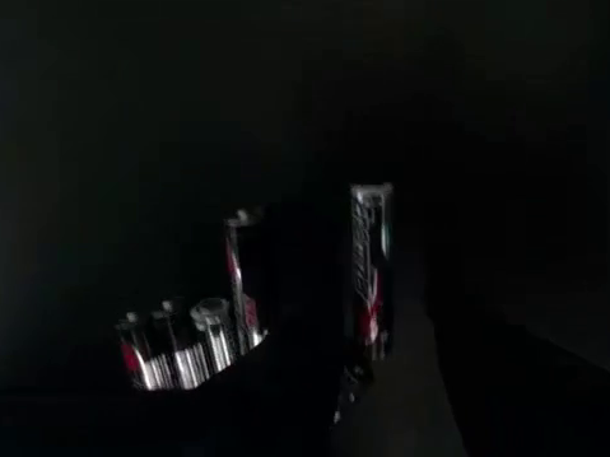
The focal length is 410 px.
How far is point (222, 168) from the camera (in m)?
0.102
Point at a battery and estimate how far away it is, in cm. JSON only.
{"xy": [372, 196], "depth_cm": 9.4}
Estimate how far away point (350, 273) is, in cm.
10.9
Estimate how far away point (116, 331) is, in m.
0.116
